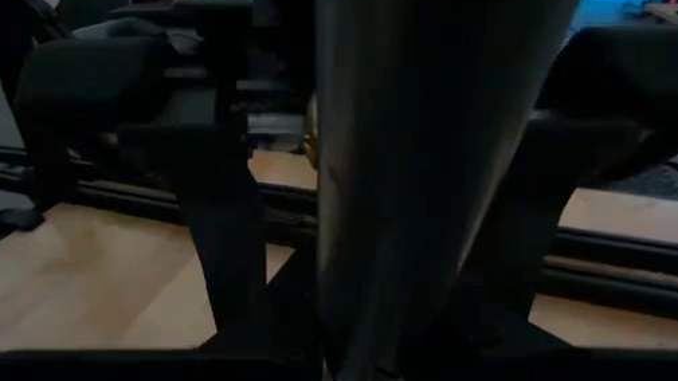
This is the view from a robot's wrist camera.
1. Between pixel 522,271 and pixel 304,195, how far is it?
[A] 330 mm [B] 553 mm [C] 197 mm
A
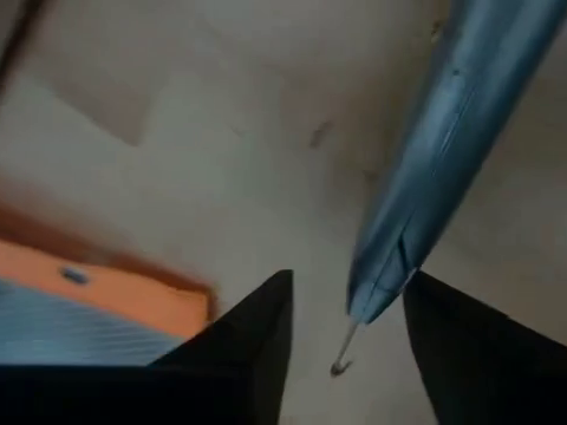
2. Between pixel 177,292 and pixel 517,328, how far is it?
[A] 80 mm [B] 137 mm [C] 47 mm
B
